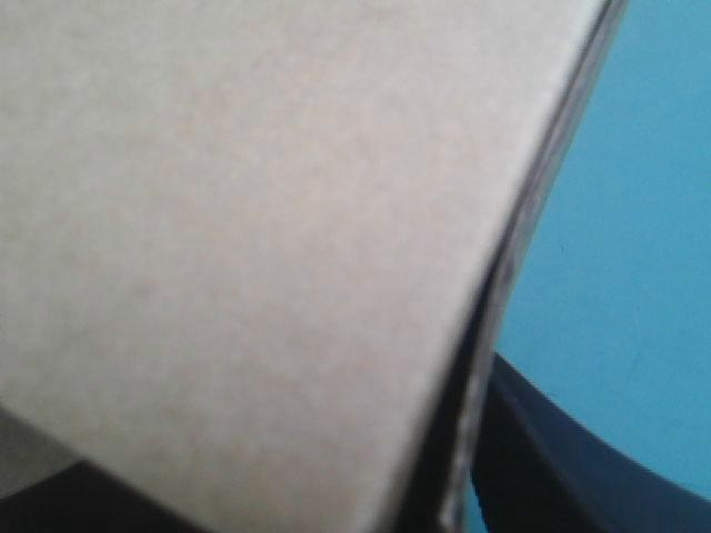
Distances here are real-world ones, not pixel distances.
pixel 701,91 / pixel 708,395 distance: 14 cm.
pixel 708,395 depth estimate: 20 cm.
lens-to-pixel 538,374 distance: 21 cm.
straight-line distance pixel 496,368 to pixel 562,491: 4 cm.
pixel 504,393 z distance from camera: 10 cm.
